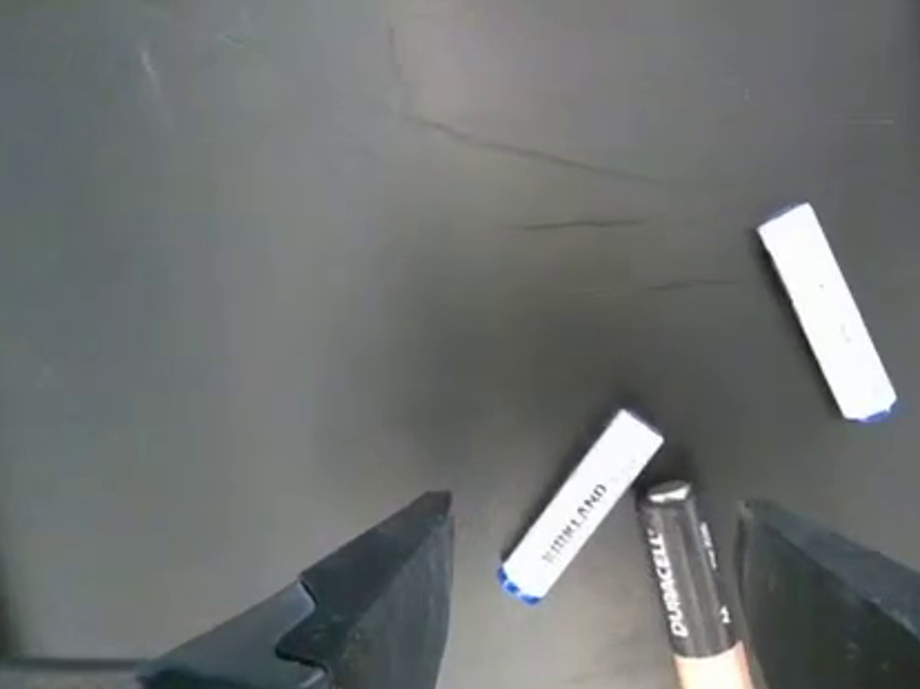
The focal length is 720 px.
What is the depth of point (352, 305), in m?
0.148
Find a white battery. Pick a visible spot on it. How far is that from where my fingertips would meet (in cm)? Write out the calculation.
Where the fingertips would meet: at (597, 531), depth: about 11.0 cm
White battery: at (581, 505), depth: about 14.6 cm
Forward = object depth - fingertip depth = 14.6 - 11.0 = 3.6 cm
Right of the fingertips: about 0.0 cm
Down from the fingertips: about 0.1 cm
Distance = sqrt(forward^2 + right^2 + down^2) = sqrt(3.6^2 + 0.0^2 + 0.1^2) = 3.6 cm
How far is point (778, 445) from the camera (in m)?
0.150
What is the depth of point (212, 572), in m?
0.157
